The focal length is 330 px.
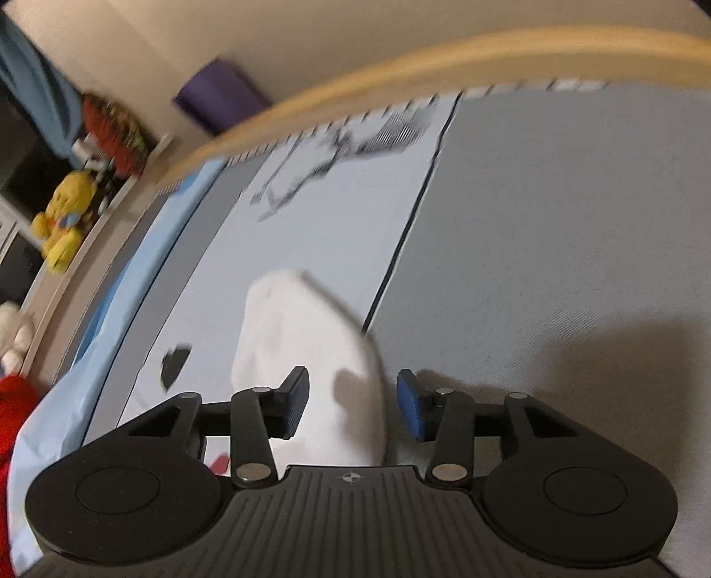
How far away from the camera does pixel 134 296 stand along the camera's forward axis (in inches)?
20.32

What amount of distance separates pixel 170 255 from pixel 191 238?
0.251 ft

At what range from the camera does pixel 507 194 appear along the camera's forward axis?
0.167 metres

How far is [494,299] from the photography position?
140 millimetres

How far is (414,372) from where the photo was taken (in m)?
0.144

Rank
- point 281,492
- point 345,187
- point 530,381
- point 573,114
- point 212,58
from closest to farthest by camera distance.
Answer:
point 281,492, point 530,381, point 573,114, point 345,187, point 212,58

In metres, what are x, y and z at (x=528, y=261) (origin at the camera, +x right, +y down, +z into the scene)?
(0.082, -0.017, 0.139)

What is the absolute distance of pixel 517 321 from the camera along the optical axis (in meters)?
0.128

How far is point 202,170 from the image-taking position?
0.663 m

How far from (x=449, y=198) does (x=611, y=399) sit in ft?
0.479

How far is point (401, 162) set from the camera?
0.814 feet

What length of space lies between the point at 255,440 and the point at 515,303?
4.60 inches

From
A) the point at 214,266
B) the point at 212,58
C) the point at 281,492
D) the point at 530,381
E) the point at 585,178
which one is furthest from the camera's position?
the point at 212,58

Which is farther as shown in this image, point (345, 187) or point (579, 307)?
point (345, 187)

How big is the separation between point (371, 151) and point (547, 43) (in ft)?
0.710

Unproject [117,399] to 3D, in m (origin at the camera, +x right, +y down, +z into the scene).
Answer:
(-0.310, 0.133, 0.343)

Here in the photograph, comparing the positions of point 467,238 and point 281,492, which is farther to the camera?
point 467,238

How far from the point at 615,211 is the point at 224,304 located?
0.979 ft

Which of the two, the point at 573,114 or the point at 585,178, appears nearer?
the point at 585,178

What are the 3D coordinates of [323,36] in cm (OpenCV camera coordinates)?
(-7.7, -69.0, 67.8)

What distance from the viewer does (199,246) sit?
0.429 m

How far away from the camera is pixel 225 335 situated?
25.8 centimetres

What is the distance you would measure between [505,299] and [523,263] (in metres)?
0.021
